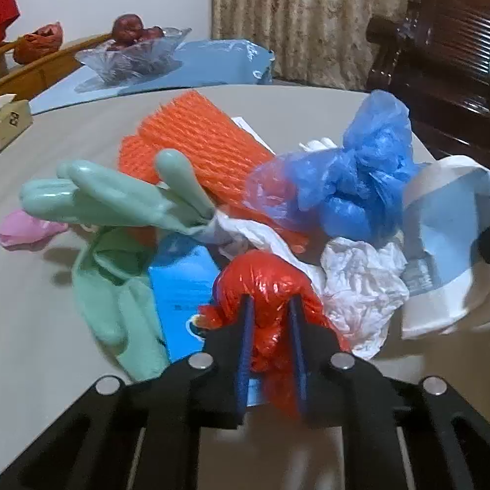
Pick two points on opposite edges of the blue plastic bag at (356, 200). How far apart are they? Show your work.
True span ≈ 5.4 cm
Endpoints: (323, 150), (382, 239)
Span in the image = sqrt((382 - 323)^2 + (239 - 150)^2) = 107 px
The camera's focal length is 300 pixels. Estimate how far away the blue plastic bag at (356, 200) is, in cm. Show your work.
Distance = focal length * true span / span in the image = 300 * 5.4 / 107 = 15.1 cm
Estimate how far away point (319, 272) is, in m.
0.152
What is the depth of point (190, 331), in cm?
13.8
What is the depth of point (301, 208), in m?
0.150
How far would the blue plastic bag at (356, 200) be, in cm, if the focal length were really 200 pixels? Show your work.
Distance = focal length * true span / span in the image = 200 * 5.4 / 107 = 10.1 cm
